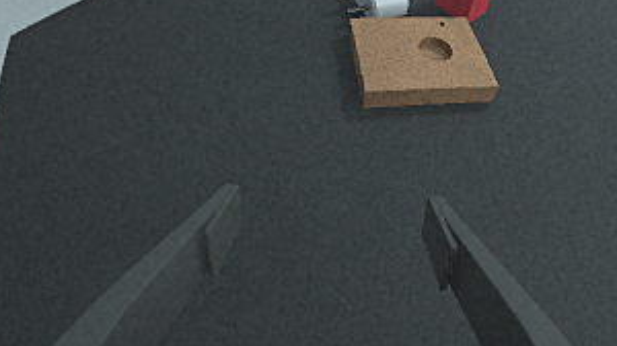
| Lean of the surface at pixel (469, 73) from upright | 90 degrees |
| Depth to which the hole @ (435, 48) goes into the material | 8mm |
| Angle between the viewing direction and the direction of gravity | 28 degrees |
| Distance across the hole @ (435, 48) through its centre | 25mm |
